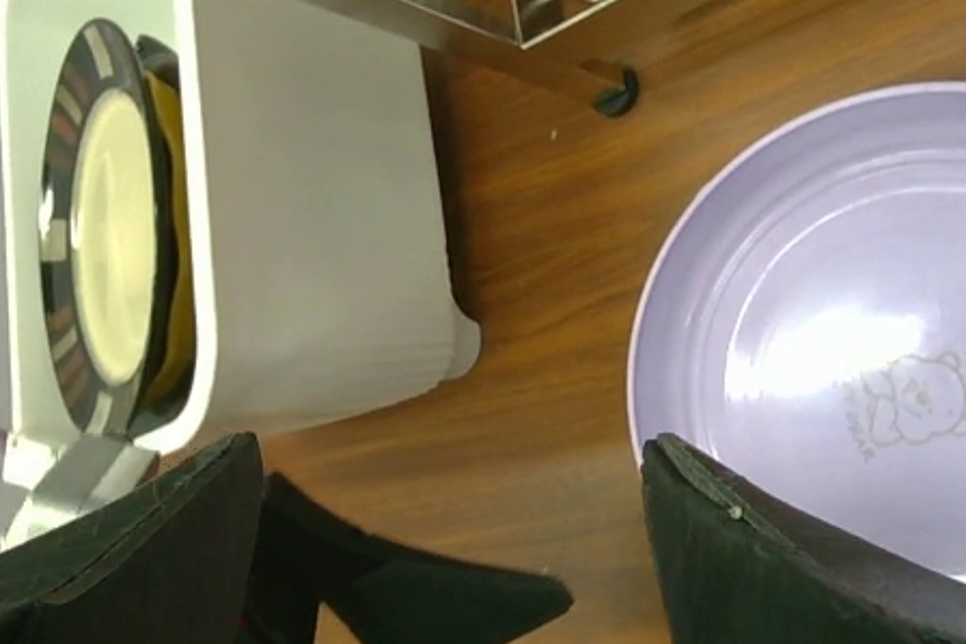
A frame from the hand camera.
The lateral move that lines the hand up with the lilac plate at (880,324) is 15.0 cm right.
